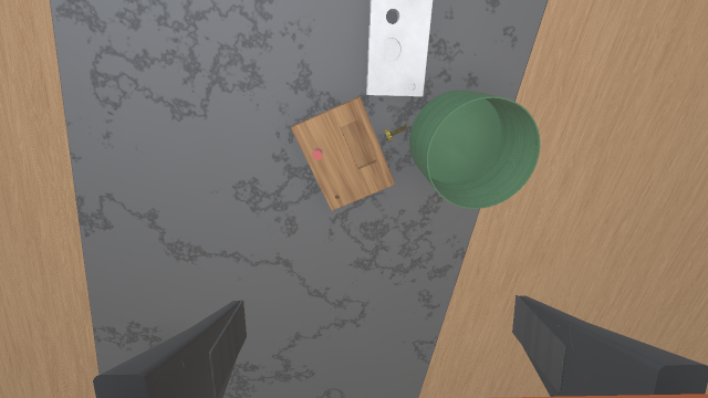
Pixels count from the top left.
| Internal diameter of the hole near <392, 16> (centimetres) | 1.4 centimetres |
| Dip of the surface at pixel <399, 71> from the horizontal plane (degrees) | 0 degrees |
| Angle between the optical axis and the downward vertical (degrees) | 22 degrees |
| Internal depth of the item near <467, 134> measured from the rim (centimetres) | 8.1 centimetres |
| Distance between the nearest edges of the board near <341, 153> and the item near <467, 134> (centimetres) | 3.2 centimetres |
